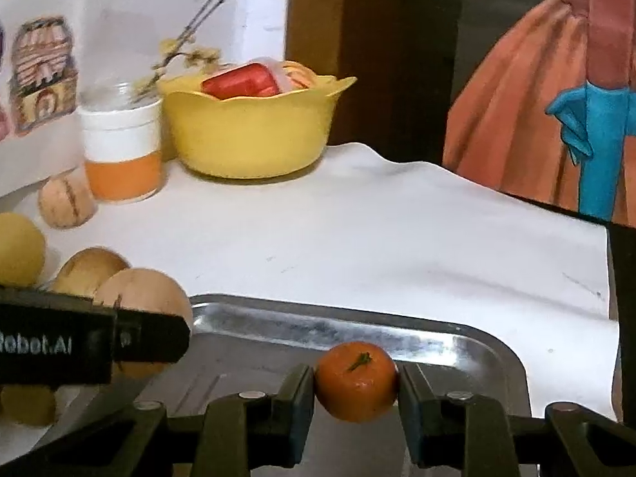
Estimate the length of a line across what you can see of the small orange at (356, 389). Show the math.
Actual span: about 2.5 cm
Endpoints: (356, 341), (356, 423)
Span in the image = 423 - 341 = 82 px
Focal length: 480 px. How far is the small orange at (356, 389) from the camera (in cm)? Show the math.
Depth = focal length * actual span / span in the image = 480 * 2.5 / 82 = 14.6 cm
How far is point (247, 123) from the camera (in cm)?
41.8
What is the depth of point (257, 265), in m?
0.34
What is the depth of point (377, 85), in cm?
69.5
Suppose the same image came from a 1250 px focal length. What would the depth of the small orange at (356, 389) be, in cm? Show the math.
Depth = focal length * actual span / span in the image = 1250 * 2.5 / 82 = 38.1 cm
